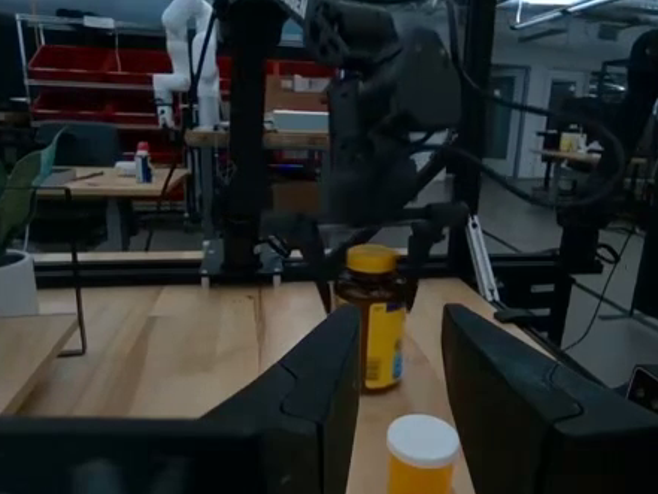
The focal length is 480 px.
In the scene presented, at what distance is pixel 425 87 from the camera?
35.3cm

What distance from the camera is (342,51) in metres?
0.39

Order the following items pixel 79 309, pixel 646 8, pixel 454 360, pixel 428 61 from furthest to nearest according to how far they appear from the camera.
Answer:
pixel 646 8
pixel 79 309
pixel 428 61
pixel 454 360

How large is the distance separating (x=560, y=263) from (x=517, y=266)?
0.09 m

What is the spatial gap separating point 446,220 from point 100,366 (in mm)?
384

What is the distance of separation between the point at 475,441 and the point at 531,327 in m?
0.62

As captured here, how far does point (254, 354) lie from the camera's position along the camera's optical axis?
547 millimetres

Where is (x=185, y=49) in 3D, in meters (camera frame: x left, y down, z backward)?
(0.749, -1.039, -2.599)

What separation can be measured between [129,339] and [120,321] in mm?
57

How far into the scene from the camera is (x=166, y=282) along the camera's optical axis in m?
0.77

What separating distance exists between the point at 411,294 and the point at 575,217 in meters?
0.52

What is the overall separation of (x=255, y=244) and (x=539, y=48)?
483.7 cm

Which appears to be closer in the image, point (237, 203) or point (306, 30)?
point (306, 30)

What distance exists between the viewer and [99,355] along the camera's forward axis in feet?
1.77

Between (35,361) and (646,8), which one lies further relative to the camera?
(646,8)

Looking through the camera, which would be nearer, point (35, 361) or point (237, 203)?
point (35, 361)

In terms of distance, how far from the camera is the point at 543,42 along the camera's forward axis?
15.106 ft

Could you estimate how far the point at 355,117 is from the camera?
39.0 centimetres

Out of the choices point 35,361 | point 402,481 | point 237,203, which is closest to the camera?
point 402,481

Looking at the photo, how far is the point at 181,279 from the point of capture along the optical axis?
77.0 cm

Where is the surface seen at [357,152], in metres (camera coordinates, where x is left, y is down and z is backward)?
(-0.024, -0.076, -0.393)

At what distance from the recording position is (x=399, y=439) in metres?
0.29

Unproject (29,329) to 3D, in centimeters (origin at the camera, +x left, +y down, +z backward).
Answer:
(29.0, 8.0, -48.9)
